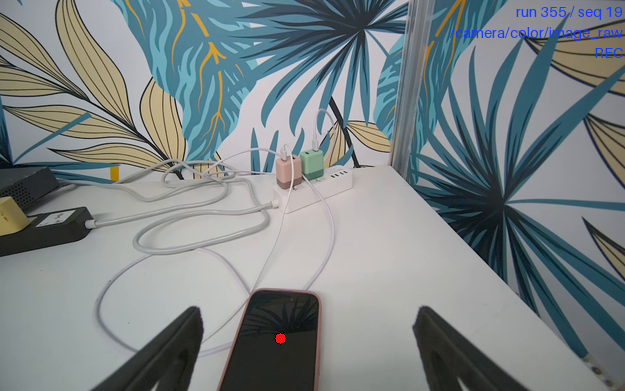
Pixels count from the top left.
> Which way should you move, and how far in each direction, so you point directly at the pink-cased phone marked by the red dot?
Left 26 mm and down 110 mm
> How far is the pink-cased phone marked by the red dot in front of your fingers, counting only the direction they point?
About 60 mm
